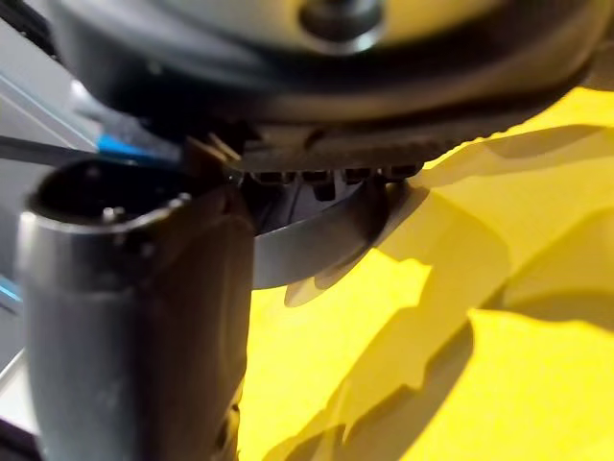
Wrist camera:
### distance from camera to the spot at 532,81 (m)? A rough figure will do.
Approximately 0.05 m.

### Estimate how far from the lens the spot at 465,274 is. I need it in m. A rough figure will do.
Approximately 0.10 m.

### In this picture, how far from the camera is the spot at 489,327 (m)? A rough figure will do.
Approximately 0.08 m.

